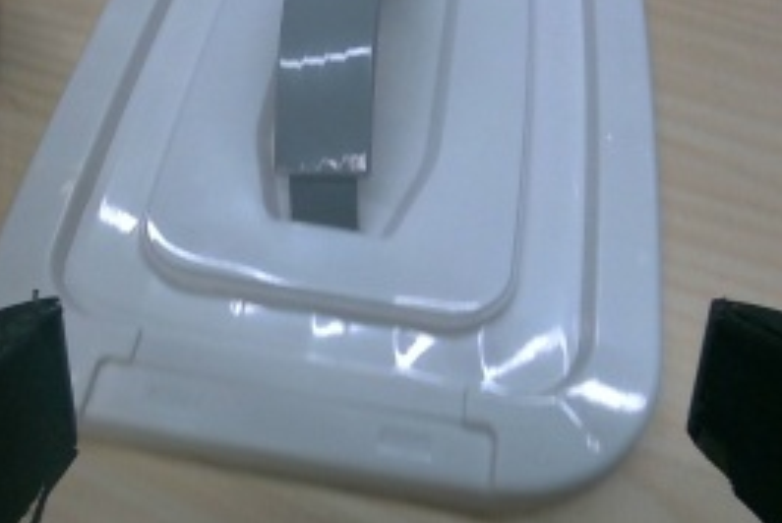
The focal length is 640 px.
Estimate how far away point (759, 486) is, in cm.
7.6
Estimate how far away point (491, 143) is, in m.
0.183
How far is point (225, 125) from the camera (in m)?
0.185
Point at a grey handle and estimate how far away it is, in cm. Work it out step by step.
Location: (331, 10)
Edges: (280, 58), (373, 74)
Span in pixels = √((373 − 280)² + (74 − 58)²) = 94 px
Actual span ≈ 2.4 cm
Depth = focal length × actual span ÷ span in pixels = 640 × 2.4 ÷ 94 = 16.3 cm
